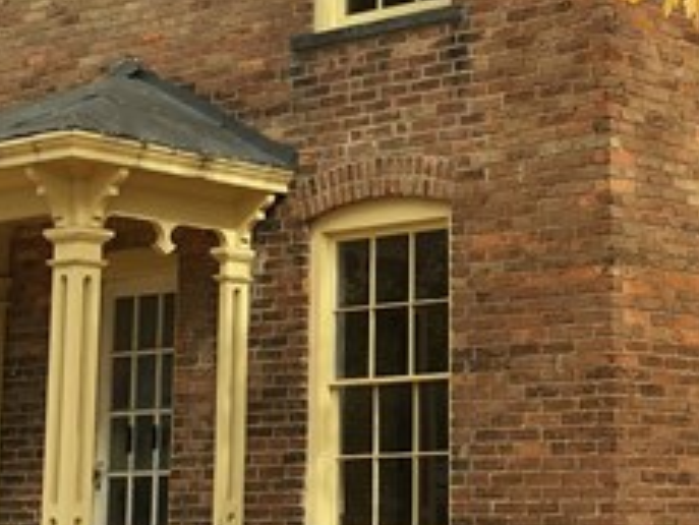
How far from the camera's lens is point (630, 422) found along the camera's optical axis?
8956 mm

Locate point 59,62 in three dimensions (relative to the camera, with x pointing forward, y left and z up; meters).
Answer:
(11.91, 1.87, 1.29)

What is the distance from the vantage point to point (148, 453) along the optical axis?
11.3 meters

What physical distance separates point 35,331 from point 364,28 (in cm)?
304

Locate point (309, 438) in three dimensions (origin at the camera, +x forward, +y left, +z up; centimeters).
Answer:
(1016, 22, -98)

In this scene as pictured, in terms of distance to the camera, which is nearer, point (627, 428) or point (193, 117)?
point (627, 428)

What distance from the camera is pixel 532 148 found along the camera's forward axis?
948 centimetres

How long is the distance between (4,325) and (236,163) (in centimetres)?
254

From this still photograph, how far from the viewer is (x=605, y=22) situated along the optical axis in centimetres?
927

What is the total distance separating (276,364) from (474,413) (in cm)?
142

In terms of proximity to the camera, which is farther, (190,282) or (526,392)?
(190,282)

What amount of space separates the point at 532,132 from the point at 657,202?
757 mm

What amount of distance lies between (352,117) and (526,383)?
1999mm

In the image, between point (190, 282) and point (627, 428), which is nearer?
point (627, 428)

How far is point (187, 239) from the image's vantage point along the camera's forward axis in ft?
36.1

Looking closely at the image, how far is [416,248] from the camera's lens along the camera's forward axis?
1007 centimetres

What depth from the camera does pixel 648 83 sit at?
9.40 meters

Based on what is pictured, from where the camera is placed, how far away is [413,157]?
9980 mm

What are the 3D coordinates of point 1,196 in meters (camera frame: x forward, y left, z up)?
(10.25, 1.93, 0.36)

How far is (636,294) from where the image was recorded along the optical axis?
9126 millimetres

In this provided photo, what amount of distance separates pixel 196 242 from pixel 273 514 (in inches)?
70.3
